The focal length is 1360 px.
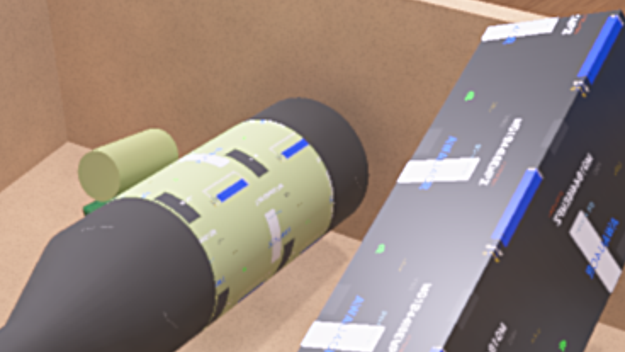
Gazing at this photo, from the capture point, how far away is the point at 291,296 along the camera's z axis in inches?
30.10

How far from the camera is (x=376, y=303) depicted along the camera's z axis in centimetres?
52.5

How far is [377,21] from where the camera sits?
2.350ft

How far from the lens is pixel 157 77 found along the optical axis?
826 mm

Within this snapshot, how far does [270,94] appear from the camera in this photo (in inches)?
30.83

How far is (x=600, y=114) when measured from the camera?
1.839 ft

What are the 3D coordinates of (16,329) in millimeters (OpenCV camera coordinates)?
(-124, 64, 561)

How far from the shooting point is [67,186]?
0.860 meters

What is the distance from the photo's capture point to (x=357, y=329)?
521 millimetres

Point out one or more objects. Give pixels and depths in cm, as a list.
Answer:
- box (488, 267): 50.6 cm
- cylinder (126, 164): 66.1 cm
